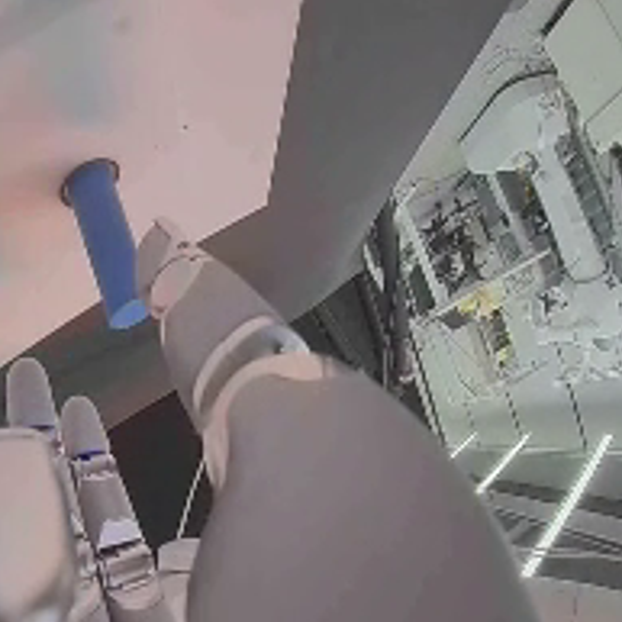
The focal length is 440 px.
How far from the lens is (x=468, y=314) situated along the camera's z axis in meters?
3.355

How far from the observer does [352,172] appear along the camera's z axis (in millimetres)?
311

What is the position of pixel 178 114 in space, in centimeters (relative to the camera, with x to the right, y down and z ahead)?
(-4.4, -5.8, 14.9)

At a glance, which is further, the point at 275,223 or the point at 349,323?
the point at 349,323

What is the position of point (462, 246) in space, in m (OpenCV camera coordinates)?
(1.185, -0.434, 3.416)

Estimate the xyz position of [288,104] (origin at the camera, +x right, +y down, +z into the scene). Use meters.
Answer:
(-0.008, -0.075, 0.194)

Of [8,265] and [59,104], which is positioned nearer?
[59,104]

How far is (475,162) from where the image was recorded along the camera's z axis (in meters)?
2.587

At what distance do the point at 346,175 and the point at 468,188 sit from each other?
3447mm

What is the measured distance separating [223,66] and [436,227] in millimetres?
3479

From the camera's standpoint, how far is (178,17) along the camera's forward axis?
0.115 metres

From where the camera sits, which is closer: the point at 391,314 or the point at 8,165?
the point at 8,165

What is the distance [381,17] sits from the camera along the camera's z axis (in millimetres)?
177

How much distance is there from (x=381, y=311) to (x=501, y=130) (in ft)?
6.489

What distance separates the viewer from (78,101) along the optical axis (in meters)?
0.112

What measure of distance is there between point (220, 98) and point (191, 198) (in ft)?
0.184

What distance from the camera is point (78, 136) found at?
12.2 cm

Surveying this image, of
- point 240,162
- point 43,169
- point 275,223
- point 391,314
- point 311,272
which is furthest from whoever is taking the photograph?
point 391,314

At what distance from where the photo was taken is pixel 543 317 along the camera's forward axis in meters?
3.193

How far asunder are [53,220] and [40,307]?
2.55 inches

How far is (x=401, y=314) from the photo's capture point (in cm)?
68.7

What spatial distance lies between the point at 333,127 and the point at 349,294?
1.818 ft

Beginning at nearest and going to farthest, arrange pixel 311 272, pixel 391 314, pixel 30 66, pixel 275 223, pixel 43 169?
1. pixel 30 66
2. pixel 43 169
3. pixel 275 223
4. pixel 311 272
5. pixel 391 314
